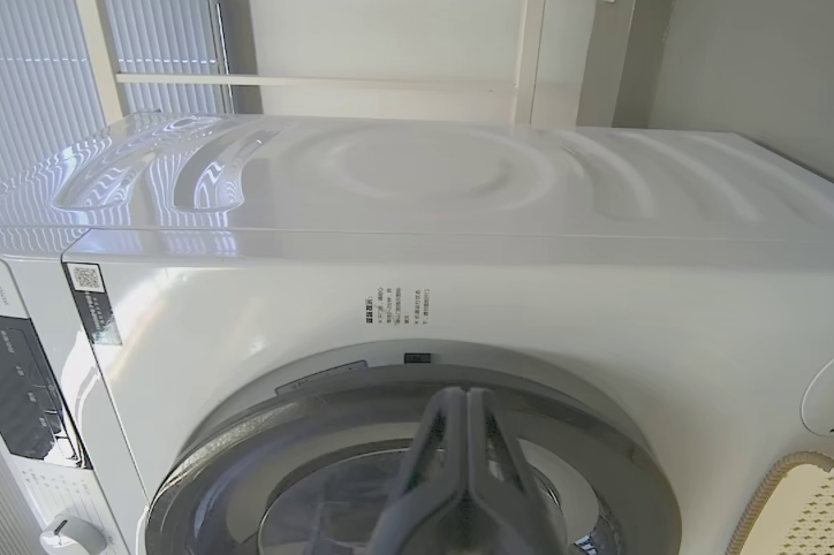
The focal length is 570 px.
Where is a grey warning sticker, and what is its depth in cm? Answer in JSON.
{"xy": [83, 272], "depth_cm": 36.9}
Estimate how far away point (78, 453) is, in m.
0.455
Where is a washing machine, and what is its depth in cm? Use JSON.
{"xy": [215, 295], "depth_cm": 37.8}
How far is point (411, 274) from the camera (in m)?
0.378
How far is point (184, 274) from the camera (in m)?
0.371
